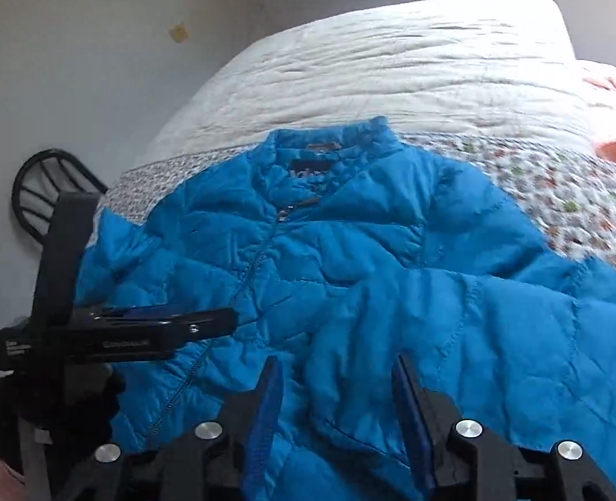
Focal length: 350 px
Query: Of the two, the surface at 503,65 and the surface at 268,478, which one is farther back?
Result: The surface at 503,65.
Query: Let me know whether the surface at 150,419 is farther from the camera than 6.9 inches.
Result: Yep.
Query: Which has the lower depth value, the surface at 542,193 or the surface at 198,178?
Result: The surface at 542,193.
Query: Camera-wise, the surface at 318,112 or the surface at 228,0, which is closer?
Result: The surface at 318,112.
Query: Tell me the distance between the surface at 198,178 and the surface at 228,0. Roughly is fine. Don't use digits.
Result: Sixty-seven inches.
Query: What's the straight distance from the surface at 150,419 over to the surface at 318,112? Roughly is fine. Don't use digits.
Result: Nineteen inches.
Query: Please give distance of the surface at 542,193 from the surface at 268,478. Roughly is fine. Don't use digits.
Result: Thirteen inches.
